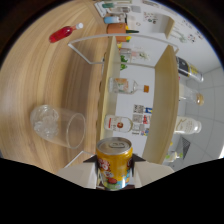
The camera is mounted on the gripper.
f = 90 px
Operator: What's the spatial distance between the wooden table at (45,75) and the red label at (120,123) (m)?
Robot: Just about 0.232m.
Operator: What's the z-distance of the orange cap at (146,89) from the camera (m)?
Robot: Depth: 0.192m.
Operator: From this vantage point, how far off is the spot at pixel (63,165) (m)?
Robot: 0.267m, roughly.
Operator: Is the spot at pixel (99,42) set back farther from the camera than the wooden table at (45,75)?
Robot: yes
